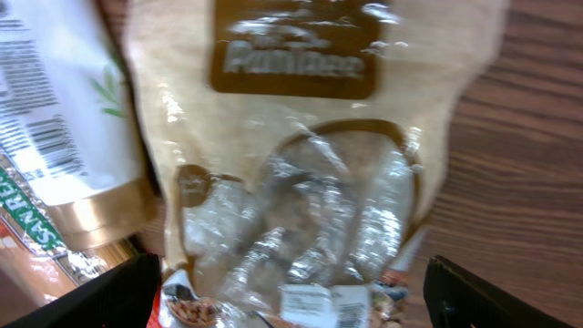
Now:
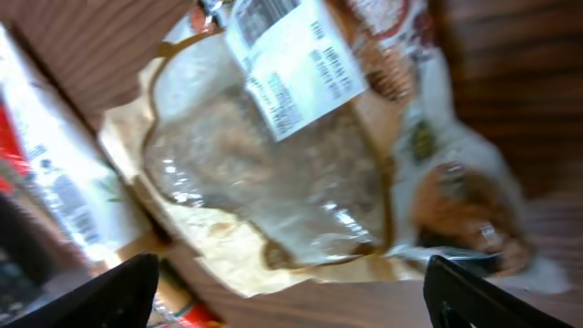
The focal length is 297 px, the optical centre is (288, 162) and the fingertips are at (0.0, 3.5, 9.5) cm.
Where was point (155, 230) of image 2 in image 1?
[149, 177]
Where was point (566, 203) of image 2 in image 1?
out of view
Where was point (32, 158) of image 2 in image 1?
out of view
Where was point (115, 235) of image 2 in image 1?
[102, 168]
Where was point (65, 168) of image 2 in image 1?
[36, 30]
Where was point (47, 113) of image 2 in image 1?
out of view
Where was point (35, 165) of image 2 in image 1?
out of view
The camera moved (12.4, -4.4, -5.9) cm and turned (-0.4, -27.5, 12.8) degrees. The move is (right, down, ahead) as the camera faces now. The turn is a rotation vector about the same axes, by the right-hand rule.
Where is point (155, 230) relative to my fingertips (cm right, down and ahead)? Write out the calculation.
In image 1: (149, 177)
Lens distortion: small
With the camera's turn undone = (149, 177) rotated by (0.4, 27.5, -12.8) degrees = (305, 186)
Disparity in x = 305 − 155 = 150 px
Pixels from centre = 305 − 288 = 17 px
Depth = (focal length × move right − pixels from centre × move ahead) ÷ disparity = (297 × 12.4 − 17 × (-5.9)) ÷ 150 = (3682.8 − (-100.3)) ÷ 150 = 3783.1 ÷ 150 = 25.2 cm
Right of the camera = (x − centre x) × depth ÷ focal length = (155 − 288) × 25.2 ÷ 297 = -11.3 cm
Down from the camera = (y − centre y) × depth ÷ focal length = (230 − 162) × 25.2 ÷ 297 = 5.8 cm
Offset = (right, down, depth) − fingertips = (-11.3, 5.8, 25.2) − (0.0, 3.5, 9.5) = (-11.3, 2.3, 15.7) cm
Would closing now pinch that exact spot? no
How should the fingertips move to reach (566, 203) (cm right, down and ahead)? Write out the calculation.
In image 1: out of view, so can't triangulate
Depth ≈ 10.1 cm
Right of the camera = (x − centre x) × depth ÷ focal length = (566 − 288) × 10.1 ÷ 297 = 9.5 cm
Down from the camera = (y − centre y) × depth ÷ focal length = (203 − 162) × 10.1 ÷ 297 = 1.4 cm
Offset = (right, down, depth) − fingertips = (9.5, 1.4, 10.1) − (0.0, 3.5, 9.5) = (9.5, -2.1, 0.6) cm
Would closing now pinch that exact spot? no
